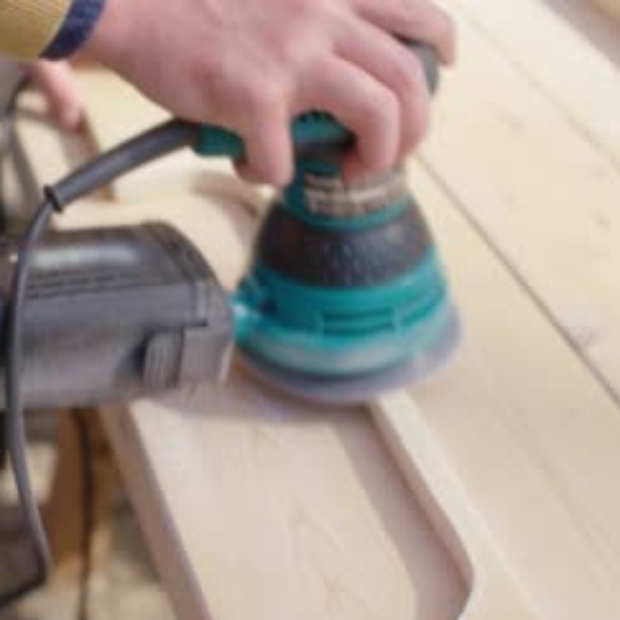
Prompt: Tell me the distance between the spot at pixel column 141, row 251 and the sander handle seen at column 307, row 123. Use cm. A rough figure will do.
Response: 12

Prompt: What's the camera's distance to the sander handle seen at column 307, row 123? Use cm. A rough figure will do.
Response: 93

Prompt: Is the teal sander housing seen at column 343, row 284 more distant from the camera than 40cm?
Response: Yes.

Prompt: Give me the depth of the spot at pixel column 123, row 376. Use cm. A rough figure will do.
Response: 96

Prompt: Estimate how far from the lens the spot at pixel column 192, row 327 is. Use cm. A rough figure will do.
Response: 95

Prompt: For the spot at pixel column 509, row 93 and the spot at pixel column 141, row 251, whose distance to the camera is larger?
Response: spot at pixel column 509, row 93

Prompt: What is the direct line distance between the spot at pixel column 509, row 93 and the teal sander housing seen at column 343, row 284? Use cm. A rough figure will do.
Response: 31

